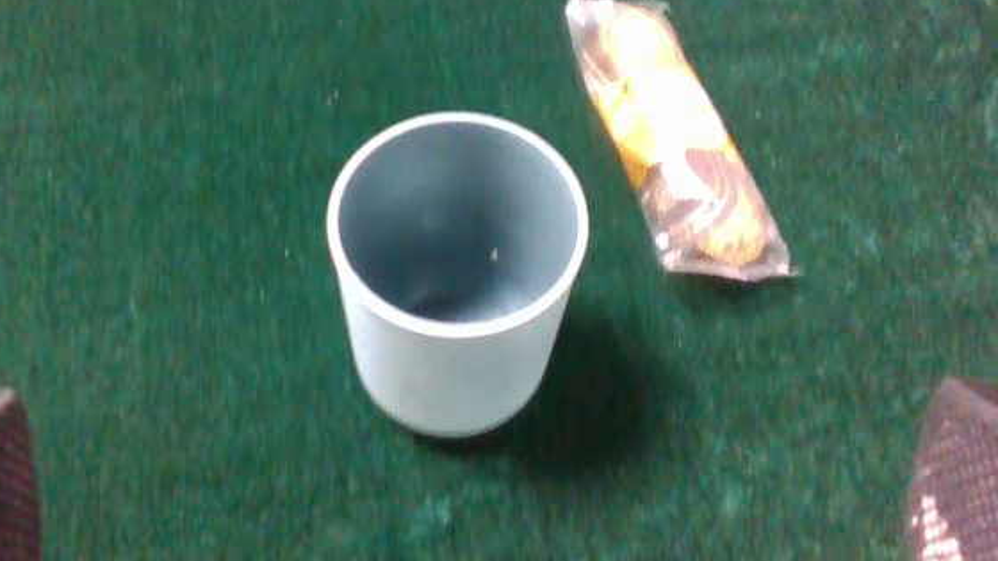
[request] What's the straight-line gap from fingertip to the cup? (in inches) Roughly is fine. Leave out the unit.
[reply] 9
